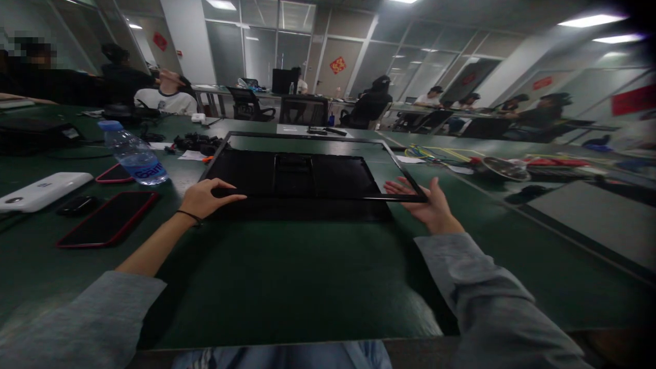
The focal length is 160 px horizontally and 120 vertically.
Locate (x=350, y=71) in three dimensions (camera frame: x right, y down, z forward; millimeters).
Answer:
(633, -4675, 5287)

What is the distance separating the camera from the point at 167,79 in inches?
42.77

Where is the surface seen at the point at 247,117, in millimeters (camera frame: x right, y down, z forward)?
(-1240, -1378, 2254)

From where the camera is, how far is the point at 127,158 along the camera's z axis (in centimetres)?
28.5

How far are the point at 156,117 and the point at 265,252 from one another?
1.271 m

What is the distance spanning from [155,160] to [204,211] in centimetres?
27.7

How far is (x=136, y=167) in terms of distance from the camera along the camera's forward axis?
29.9cm

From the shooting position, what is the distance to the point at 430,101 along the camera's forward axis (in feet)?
15.927

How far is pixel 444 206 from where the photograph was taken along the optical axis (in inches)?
15.14

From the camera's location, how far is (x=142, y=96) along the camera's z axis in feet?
3.571

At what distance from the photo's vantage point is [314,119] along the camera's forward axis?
178.48 inches

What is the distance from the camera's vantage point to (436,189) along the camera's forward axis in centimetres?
40.3

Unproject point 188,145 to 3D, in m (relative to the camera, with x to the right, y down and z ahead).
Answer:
(-0.553, -0.208, 0.529)

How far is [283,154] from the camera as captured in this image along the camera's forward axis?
50.4cm
